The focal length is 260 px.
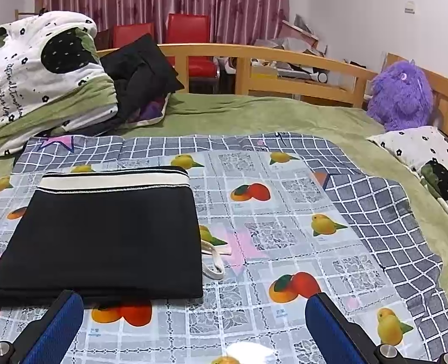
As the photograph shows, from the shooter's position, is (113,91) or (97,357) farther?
(113,91)

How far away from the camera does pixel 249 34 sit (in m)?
2.236

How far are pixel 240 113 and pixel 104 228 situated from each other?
2.435 ft

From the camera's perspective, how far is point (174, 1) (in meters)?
1.927

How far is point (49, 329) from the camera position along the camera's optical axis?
6.4cm

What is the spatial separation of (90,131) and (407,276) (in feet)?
2.848

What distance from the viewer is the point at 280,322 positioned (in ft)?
0.982

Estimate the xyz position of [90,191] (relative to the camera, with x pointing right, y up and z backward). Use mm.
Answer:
(-239, -11, -432)

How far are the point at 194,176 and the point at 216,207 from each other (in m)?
0.108

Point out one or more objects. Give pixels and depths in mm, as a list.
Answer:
- pale drawstring [219, 271]: 366 mm

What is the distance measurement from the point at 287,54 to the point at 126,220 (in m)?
1.059

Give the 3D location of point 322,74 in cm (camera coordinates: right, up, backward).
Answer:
(85.6, 94.0, -201.5)

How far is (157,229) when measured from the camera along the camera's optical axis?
1.209ft

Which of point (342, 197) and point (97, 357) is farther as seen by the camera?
point (342, 197)

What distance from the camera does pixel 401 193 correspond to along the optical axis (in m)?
0.496

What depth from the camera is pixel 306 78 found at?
2.030m

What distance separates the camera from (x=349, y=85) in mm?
1325

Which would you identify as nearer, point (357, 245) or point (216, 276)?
point (216, 276)
